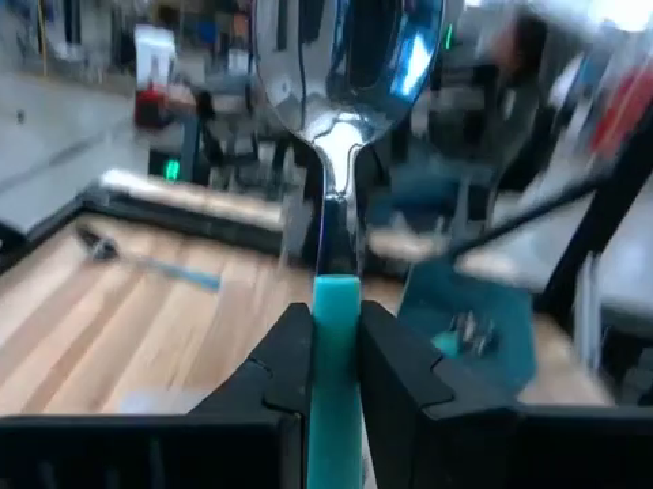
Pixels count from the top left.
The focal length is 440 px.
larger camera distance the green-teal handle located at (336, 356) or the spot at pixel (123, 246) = the spot at pixel (123, 246)
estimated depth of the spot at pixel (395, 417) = 72 millimetres
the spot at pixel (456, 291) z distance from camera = 591 millimetres
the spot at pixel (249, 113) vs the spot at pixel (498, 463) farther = the spot at pixel (249, 113)
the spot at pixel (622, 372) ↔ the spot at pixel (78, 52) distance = 5361 millimetres
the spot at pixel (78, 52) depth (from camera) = 4468 millimetres
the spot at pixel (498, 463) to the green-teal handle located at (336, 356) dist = 55 millimetres
